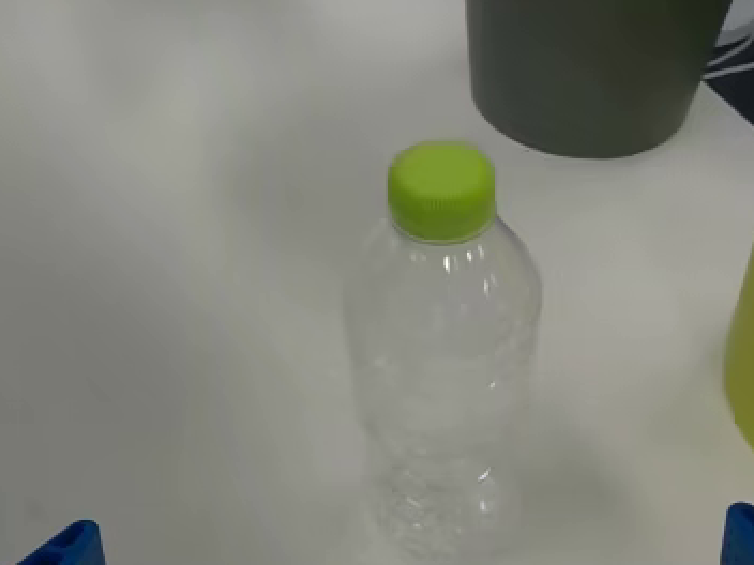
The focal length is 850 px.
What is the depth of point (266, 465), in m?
0.409
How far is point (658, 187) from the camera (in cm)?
53.9
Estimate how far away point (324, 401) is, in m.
0.435
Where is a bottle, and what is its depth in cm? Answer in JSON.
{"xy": [442, 322], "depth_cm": 25.4}
